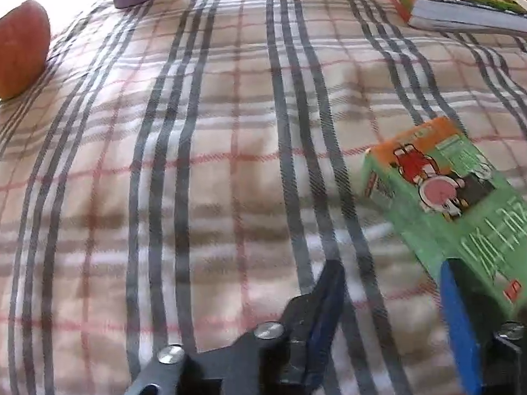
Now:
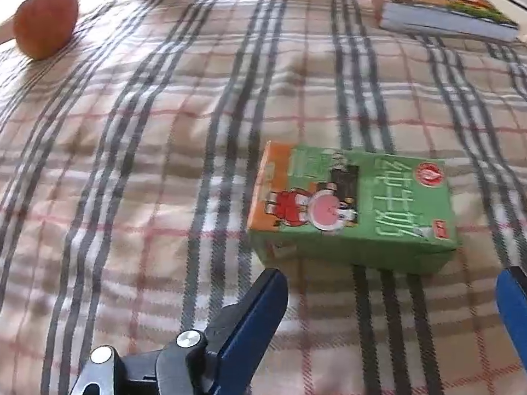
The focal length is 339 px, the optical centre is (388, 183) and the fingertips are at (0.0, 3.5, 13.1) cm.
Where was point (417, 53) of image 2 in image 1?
[464, 56]
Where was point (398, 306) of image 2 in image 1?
out of view
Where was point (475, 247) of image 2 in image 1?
out of view
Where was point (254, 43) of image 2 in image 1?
[285, 54]
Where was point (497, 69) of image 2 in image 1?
out of view
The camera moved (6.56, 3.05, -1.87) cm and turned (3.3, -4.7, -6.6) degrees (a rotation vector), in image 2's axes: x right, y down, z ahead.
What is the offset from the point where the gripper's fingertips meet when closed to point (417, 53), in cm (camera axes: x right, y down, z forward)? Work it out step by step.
In image 1: (464, 56)
Lens distortion: small
Without the rotation = (464, 56) rotated by (-3.3, 4.7, 6.6) degrees = (505, 86)
Shift in x = 505 - 417 = 88 px
Pixels from centre = 505 - 388 = 117 px
Depth = (focal length · move right - pixels from centre · move ahead) / shift = (339 · 6.56 - 117 · (-1.87)) / 88 = (2223.84 - (-218.79)) / 88 = 2442.63 / 88 = 27.8 cm
Right of the camera ≈ 2.5 cm
Down from the camera ≈ -11.2 cm
Offset = (right, down, depth) - fingertips = (2.5, -11.2, 27.8) - (0.0, 3.5, 13.1) = (2.5, -14.7, 14.7) cm
Between the fingers? no
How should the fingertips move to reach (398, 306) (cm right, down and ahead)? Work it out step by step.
In image 1: out of view, so can't triangulate
Depth by eye ≈ 14.1 cm
Right of the camera ≈ 0.4 cm
Down from the camera ≈ 5.4 cm
Offset = (right, down, depth) - fingertips = (0.4, 5.4, 14.1) - (0.0, 3.5, 13.1) = (0.4, 1.9, 1.0) cm
Between the fingers? no
